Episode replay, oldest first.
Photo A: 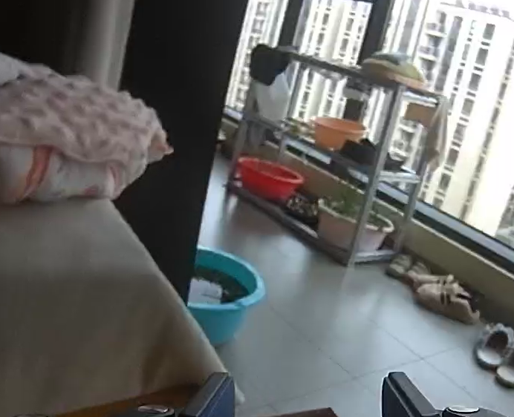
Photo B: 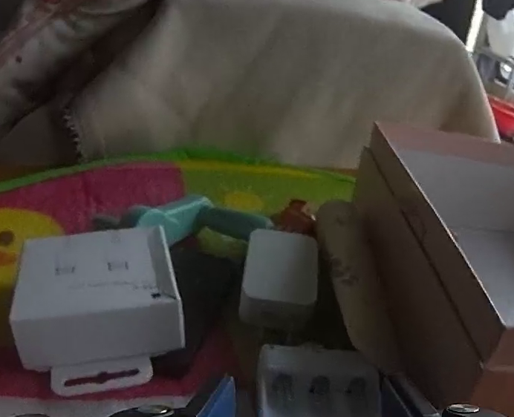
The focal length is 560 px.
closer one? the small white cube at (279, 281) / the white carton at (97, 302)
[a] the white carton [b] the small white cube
[a] the white carton
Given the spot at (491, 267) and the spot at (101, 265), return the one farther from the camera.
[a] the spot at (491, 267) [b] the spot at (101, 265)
[a] the spot at (491, 267)
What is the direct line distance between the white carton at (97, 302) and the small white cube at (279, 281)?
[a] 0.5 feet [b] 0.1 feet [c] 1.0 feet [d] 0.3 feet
[d] 0.3 feet
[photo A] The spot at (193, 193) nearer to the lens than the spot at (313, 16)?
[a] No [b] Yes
[b] Yes
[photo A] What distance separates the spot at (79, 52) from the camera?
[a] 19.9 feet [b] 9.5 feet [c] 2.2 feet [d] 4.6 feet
[c] 2.2 feet
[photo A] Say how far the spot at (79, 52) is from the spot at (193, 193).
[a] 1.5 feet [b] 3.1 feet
[a] 1.5 feet
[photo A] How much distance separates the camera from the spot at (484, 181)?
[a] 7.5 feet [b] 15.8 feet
[a] 7.5 feet
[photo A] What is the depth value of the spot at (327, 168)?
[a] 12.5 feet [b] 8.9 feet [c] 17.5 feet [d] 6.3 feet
[b] 8.9 feet
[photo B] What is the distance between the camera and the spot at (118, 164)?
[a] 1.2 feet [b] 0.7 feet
[a] 1.2 feet
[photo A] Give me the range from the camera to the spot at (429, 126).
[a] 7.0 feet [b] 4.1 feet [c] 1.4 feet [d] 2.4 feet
[a] 7.0 feet
